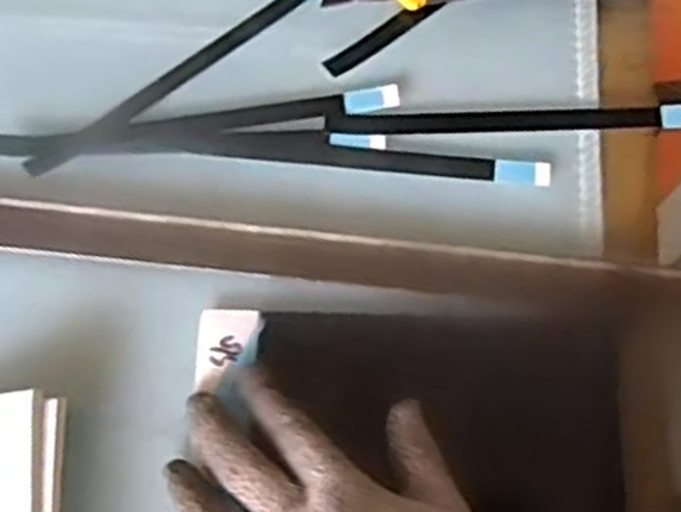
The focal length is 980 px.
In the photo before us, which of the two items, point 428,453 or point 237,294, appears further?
point 237,294

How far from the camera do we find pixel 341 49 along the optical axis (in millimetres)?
522

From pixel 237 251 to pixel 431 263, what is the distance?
0.319 feet

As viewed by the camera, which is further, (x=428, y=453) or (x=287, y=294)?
(x=287, y=294)

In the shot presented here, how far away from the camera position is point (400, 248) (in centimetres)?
48.6

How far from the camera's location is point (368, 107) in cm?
51.5

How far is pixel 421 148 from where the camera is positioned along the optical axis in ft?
1.67

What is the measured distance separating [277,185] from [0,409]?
0.553 feet

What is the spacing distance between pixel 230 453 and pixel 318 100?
19.0 centimetres

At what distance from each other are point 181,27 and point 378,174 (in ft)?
0.46

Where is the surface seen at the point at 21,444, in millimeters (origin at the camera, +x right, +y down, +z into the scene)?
(-143, 85, 447)

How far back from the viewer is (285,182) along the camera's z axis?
0.50m

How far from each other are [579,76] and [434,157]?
98mm

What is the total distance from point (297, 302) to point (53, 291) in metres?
0.12

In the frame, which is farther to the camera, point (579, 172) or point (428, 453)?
point (579, 172)

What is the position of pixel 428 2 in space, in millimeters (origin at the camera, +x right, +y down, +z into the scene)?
(47, -136, 523)

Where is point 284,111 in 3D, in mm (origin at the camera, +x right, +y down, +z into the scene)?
(-29, -76, 514)

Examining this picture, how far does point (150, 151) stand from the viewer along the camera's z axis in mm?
506

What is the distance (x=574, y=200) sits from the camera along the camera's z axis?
1.641 feet

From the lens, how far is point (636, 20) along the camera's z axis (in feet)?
1.77

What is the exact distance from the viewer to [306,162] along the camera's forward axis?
504 mm
